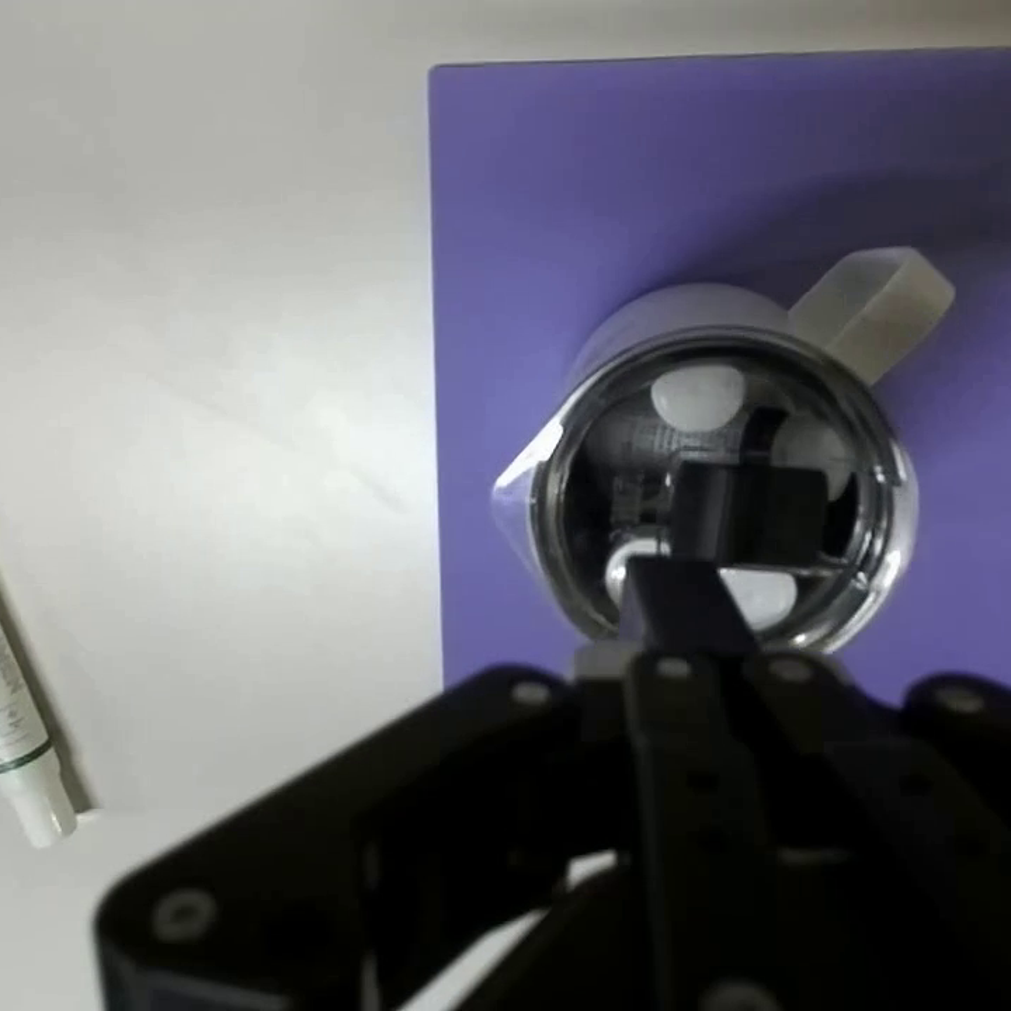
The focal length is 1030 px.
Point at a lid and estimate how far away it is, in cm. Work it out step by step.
Pixel: (31, 784)
Edge pixels: (24, 765), (59, 839)
Span in the image = sqrt((59 - 24)^2 + (839 - 765)^2) = 82 px
Actual span ≈ 3.2 cm
Depth = focal length * actual span / span in the image = 1030 * 3.2 / 82 = 40.2 cm
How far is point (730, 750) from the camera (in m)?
0.103
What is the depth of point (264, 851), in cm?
9.3
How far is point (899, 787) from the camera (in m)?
0.098
